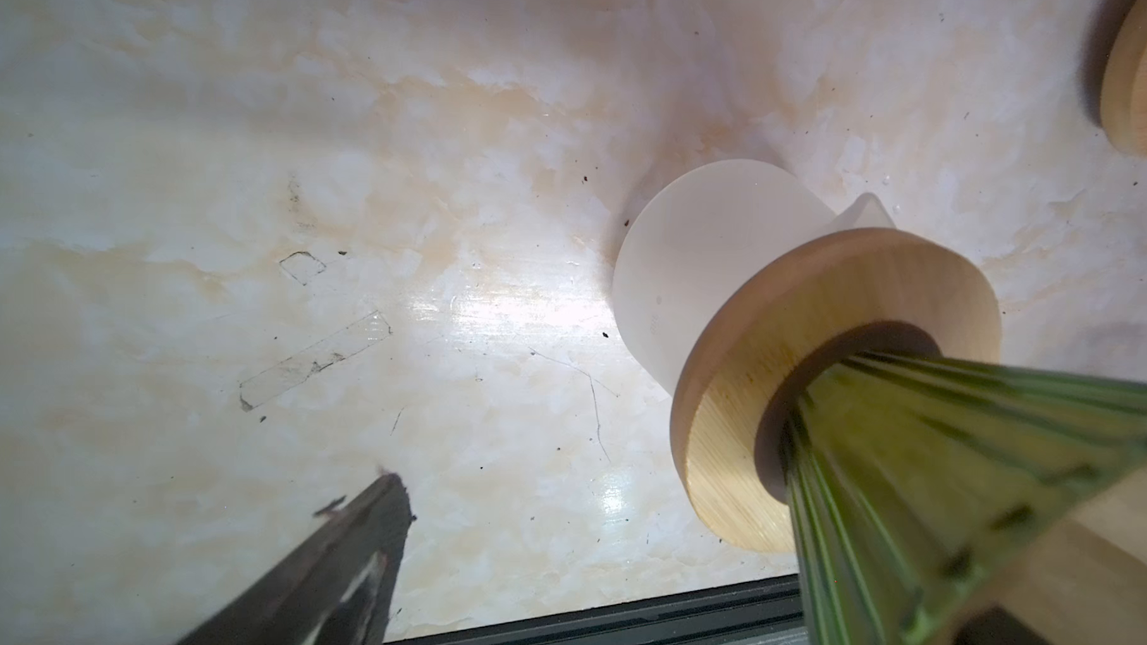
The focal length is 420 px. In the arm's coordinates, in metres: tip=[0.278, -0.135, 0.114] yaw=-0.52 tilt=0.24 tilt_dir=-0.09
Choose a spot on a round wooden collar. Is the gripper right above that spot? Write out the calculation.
Round wooden collar: pixel (881, 282)
Going straight down, the gripper lands at: (550, 292)
Offset right in the image ≈ 0.072 m
Offset up in the image ≈ 0.040 m
Image right, in the arm's axes = (cos(yaw), sin(yaw)) = (cos(-0.52), sin(-0.52)) = (0.868, -0.497)
Image up, in the arm's axes = (-sin(yaw), cos(yaw)) = (0.497, 0.868)
Move = offset right × image right + offset up × image up = 0.072 × (0.868, -0.497) + 0.040 × (0.497, 0.868) = (0.082, -0.001) m
Goal = tip + move = (0.278, -0.135) + (0.082, -0.001) = (0.360, -0.136) m
Distance to move = √(0.082² + (-0.001)²) = 0.082 m
Lined up (within 0.02 m)? 0.082 ≥ 0.02, so no
